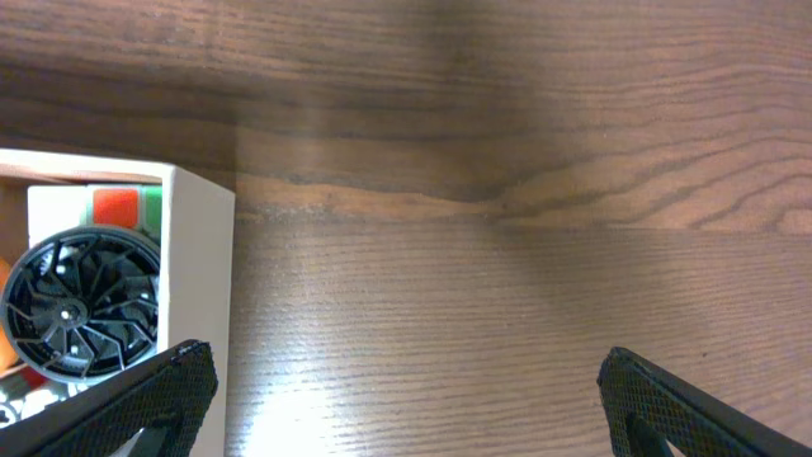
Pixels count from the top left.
Q: My fingers vs the black wheel @ <80, 293>: how far apart, left to right, in m?
A: 0.104 meters to the left.
Q: How far forward must the end effector still travel before its fingertips draw level with the black wheel @ <80, 293>, in m?
A: Roughly 0.038 meters.
